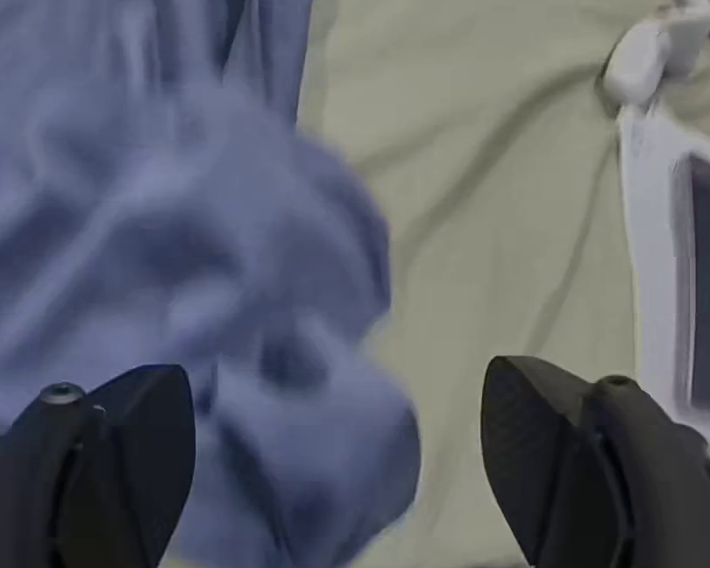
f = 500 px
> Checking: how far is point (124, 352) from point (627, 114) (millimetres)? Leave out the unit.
303
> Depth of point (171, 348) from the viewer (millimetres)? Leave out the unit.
169
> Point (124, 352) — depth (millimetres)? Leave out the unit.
168
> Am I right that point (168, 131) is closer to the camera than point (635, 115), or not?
Yes.
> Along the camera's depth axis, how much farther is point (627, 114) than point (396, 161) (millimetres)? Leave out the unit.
50
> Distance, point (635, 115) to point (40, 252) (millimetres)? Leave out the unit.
332
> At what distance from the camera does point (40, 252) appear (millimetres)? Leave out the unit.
164
